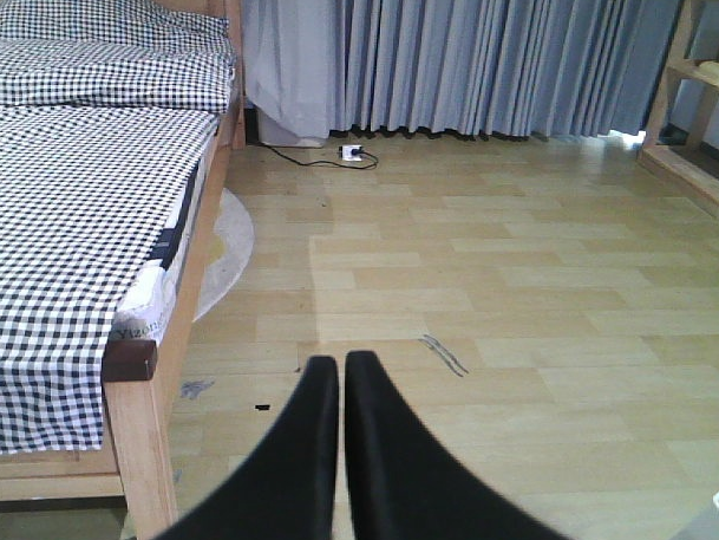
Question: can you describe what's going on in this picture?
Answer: it's a room with a wooden-framed bed on the left, covered in dark and white checked fabric, and patterned curtains hanging along the back. a dark cable with a white plug or power strip lies near the curtains, and a few small items are scattered around. the dark tips of a gripper poke in from the bottom.

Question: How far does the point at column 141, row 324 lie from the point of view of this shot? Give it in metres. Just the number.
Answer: 0.87

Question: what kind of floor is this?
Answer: light wood-look floor

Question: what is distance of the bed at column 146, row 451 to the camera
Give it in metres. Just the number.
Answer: 0.92

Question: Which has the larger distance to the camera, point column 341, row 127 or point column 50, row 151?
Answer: point column 341, row 127

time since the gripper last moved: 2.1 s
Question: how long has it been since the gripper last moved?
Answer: 2.1 s

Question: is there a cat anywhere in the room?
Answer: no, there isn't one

